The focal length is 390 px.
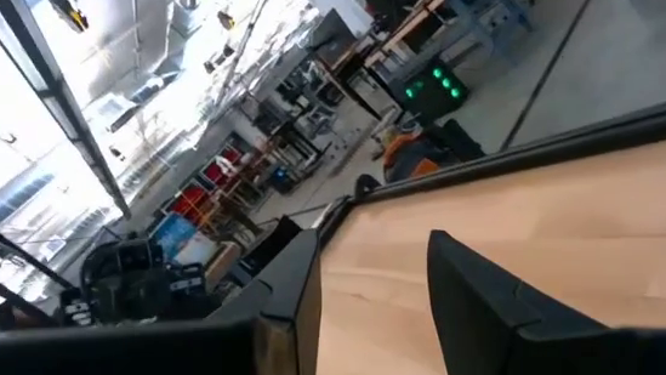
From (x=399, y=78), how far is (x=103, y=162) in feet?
10.32

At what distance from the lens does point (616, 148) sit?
0.35 m

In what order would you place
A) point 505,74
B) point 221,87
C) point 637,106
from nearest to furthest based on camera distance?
point 637,106 → point 505,74 → point 221,87

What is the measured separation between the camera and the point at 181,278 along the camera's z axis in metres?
0.59

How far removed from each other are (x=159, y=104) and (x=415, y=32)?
2.89 metres

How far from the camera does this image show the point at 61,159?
12.910ft

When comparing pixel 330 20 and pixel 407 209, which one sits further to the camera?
pixel 330 20

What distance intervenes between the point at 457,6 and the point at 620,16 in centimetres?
111.2

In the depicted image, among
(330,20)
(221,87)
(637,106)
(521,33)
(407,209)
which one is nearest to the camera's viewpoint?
(407,209)

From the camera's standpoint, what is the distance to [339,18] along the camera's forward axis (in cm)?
381.7

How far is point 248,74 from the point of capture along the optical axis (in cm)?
449.6

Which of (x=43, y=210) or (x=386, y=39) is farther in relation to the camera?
(x=43, y=210)

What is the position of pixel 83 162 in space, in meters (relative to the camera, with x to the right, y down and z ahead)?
(-2.555, -0.262, 4.104)

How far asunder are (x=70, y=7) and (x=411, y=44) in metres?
2.62

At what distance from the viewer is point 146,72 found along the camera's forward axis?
14.214ft

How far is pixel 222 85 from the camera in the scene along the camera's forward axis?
4.49 m

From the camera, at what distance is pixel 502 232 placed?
404 millimetres

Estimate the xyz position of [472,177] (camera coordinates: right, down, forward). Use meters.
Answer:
(0.188, -0.013, 0.525)

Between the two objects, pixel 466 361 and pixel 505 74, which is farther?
pixel 505 74

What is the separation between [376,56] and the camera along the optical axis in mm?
3614

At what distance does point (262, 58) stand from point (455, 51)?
6.980 ft

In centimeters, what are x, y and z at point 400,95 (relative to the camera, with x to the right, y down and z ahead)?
(64.8, -87.7, 373.2)

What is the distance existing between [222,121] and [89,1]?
5.876 feet
